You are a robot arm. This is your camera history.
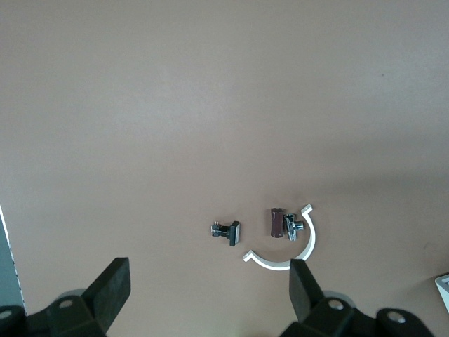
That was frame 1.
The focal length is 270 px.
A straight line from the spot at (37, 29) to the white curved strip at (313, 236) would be 0.78 meters long.
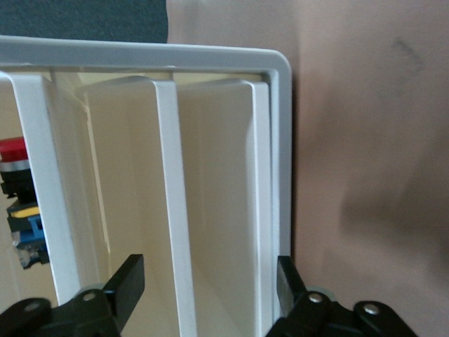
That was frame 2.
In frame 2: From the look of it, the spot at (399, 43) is 0.12 meters from the camera.
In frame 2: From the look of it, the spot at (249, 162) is 0.21 meters from the camera.
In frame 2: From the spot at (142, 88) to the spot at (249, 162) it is 0.09 meters.
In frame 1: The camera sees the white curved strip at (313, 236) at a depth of 0.60 meters.
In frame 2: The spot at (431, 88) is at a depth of 0.11 meters.
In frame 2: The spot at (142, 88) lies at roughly 0.17 meters from the camera.
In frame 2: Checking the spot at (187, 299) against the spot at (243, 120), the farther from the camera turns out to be the spot at (243, 120).
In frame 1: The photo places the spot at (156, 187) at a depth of 0.65 meters.
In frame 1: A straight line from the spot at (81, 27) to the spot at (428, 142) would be 0.79 meters long.
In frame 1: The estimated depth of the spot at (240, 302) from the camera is 0.68 meters.
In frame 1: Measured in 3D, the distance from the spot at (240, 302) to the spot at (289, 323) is 0.13 meters.
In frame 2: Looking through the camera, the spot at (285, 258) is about 0.14 meters away.
